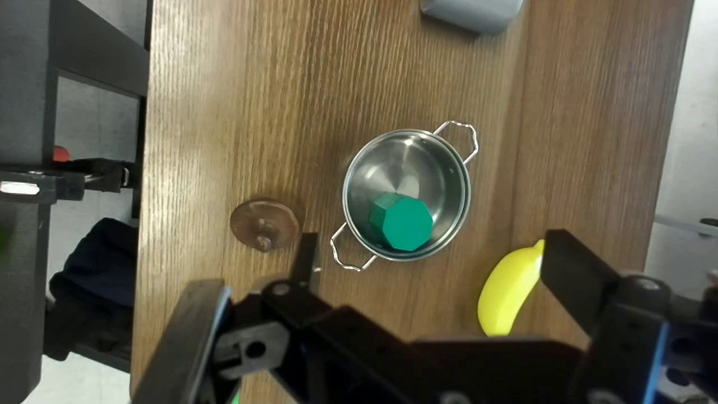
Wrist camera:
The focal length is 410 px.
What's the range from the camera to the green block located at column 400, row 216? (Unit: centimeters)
29.5 cm
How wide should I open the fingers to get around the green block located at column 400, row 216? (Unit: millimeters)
48 mm
